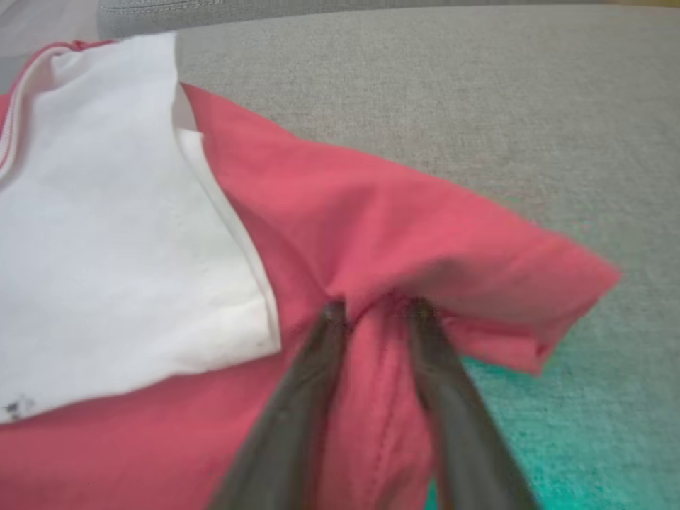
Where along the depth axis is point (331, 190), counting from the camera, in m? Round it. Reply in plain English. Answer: The depth of point (331, 190) is 0.10 m.
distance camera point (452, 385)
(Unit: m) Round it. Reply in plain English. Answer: Point (452, 385) is at a depth of 0.07 m.
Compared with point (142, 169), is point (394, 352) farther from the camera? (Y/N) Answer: N
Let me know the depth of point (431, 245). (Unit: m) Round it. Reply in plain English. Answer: The picture puts point (431, 245) at a depth of 0.09 m.
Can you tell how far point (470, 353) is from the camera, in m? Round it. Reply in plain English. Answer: The estimated depth of point (470, 353) from the camera is 0.09 m.
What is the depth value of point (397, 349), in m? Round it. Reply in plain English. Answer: Along the camera's viewing axis, point (397, 349) is 0.09 m out.
